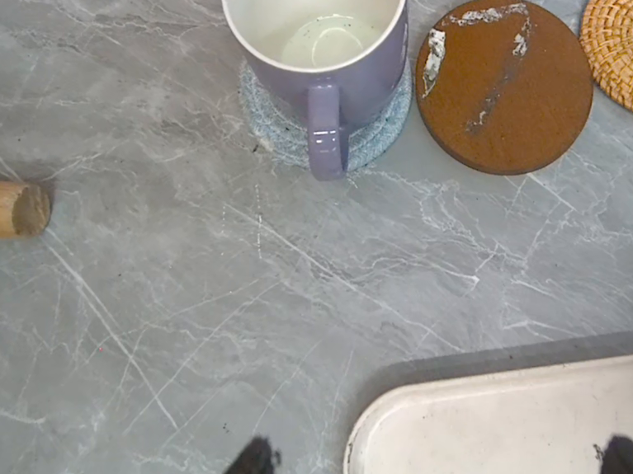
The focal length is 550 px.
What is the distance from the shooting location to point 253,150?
0.343m

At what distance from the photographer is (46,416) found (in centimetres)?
33.3

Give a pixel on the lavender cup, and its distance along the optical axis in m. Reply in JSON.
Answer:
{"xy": [320, 12], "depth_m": 0.332}

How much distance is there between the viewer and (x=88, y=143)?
36.3cm

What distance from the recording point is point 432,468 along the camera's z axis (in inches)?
11.34

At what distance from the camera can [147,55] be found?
0.370m

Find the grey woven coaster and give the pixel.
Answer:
(285, 132)

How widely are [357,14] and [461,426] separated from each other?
0.732 ft

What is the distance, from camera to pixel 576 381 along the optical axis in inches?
11.08

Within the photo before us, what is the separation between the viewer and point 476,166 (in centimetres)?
30.9

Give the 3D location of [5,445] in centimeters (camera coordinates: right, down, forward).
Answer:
(-14.6, 9.3, 33.4)

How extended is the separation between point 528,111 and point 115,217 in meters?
0.244

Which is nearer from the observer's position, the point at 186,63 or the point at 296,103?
the point at 296,103

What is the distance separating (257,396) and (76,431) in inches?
3.53

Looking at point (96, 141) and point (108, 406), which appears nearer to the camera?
point (108, 406)

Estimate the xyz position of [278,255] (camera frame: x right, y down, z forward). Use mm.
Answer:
(-18, 8, 328)

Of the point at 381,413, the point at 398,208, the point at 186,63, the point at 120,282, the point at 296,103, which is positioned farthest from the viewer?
the point at 186,63

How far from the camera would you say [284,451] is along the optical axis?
307mm

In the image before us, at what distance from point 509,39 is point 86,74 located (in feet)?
0.858
